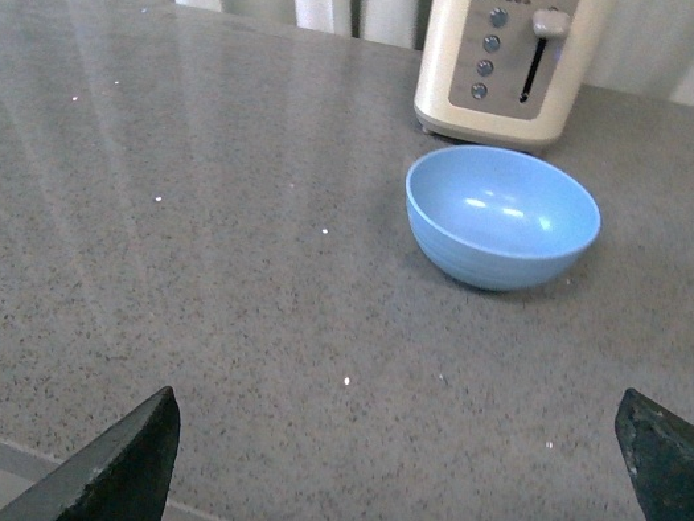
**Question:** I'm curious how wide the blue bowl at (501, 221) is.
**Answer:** 13.3 centimeters

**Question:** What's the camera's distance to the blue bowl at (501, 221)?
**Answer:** 41.5 centimeters

